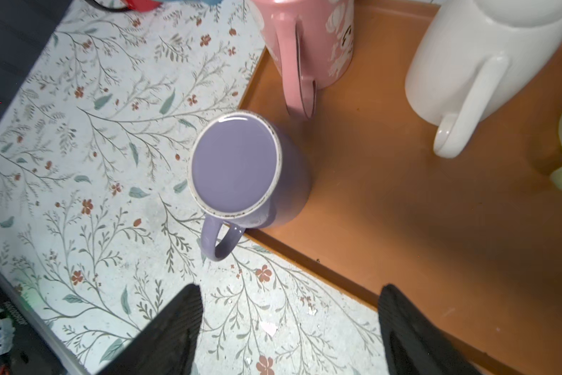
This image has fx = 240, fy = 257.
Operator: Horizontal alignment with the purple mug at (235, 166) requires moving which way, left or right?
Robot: From what I can see, left.
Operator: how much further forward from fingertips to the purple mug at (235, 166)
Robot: Something like 3.5 inches.
